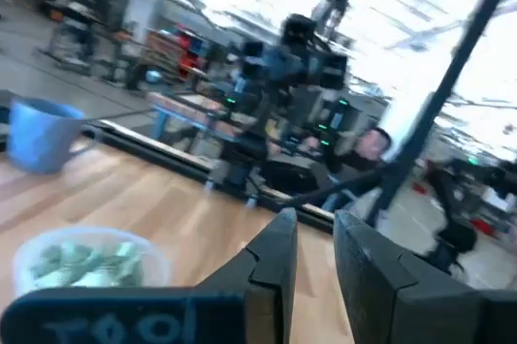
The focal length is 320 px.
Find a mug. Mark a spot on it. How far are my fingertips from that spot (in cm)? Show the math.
Where the fingertips would meet: pixel (319, 227), depth ≈ 11.0 cm
Mug: pixel (48, 122), depth ≈ 46.2 cm
Ahead = object depth − fingertip depth = 46.2 − 11.0 = 35.2 cm
Right of the fingertips ≈ -37.0 cm
Down from the fingertips ≈ -9.4 cm
Straight-line distance = √(ahead² + right² + down²) = √(35.2² + (-37.0)² + (-9.4)²) = 51.9 cm
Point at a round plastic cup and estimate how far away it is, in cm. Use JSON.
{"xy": [95, 236], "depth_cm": 27.6}
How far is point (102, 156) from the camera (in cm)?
65.5
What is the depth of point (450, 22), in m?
4.296
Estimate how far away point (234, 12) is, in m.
4.601
